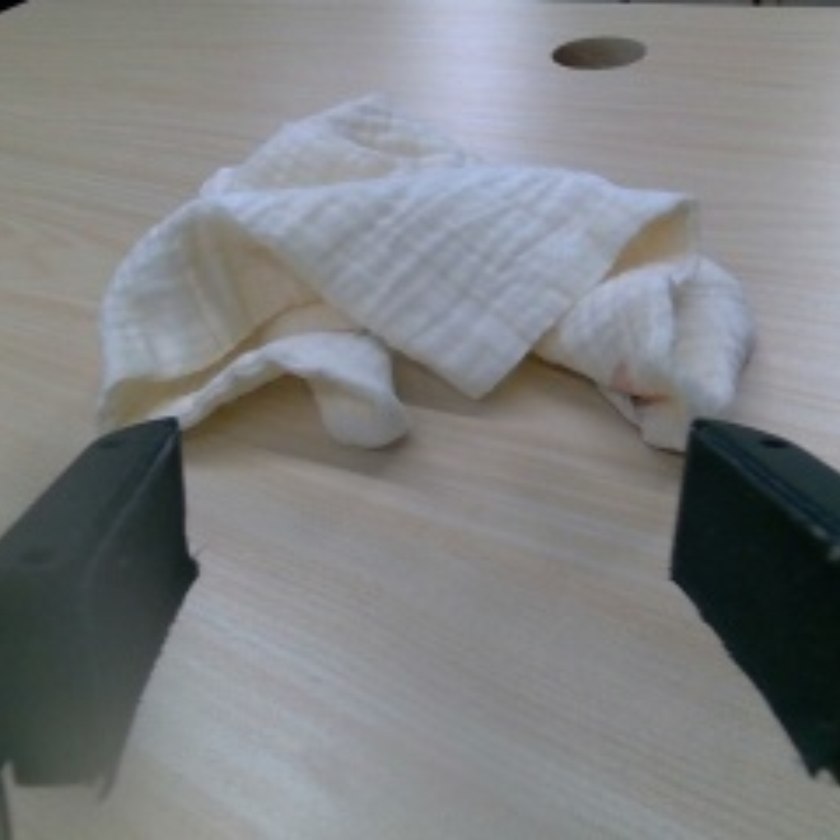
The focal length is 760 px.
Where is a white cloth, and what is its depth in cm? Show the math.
Pixel: (365, 246)
Edge pixels: (132, 253), (739, 302)
Span in the image = sqrt((739 - 132)^2 + (302 - 253)^2) = 609 px
Real span: about 17.9 cm
Depth = focal length * real span / span in the image = 760 * 17.9 / 609 = 22.3 cm
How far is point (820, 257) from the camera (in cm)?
25.3
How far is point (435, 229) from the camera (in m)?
0.22
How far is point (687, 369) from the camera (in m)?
0.20
